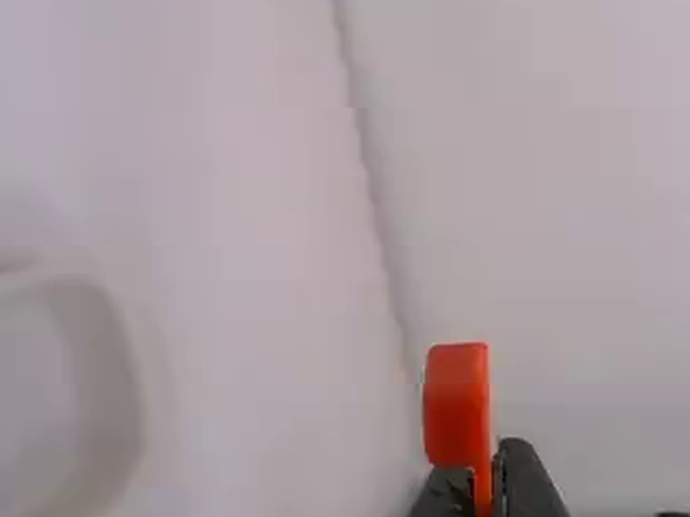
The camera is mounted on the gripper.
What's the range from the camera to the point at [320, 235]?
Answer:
87.0 cm or so.
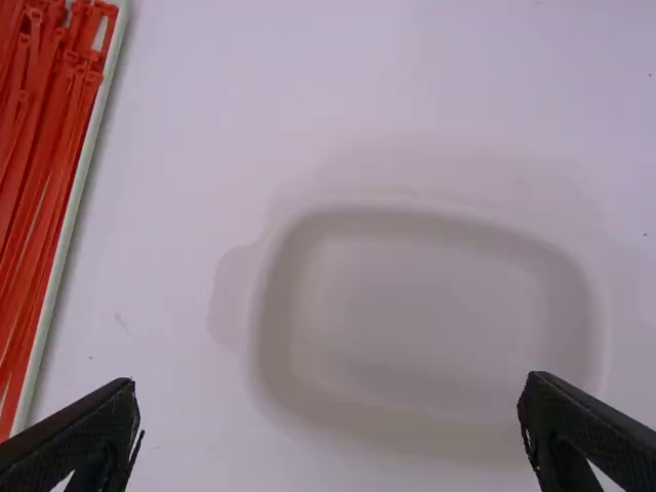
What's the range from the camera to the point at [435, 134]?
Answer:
27.3 cm or so.
